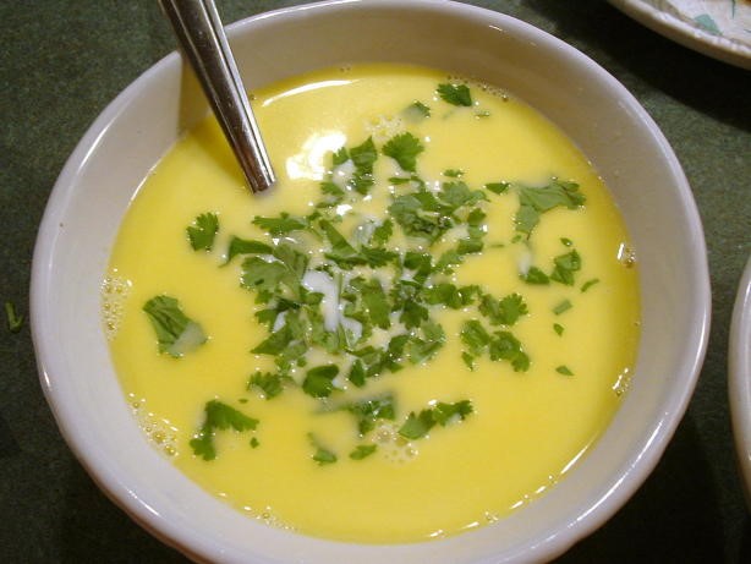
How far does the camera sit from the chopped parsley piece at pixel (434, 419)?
28.4 centimetres
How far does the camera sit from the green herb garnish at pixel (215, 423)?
28.6 centimetres
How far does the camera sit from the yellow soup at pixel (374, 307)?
29.5 centimetres
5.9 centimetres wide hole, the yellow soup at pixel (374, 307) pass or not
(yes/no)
No
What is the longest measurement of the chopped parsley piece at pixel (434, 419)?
1.7 centimetres
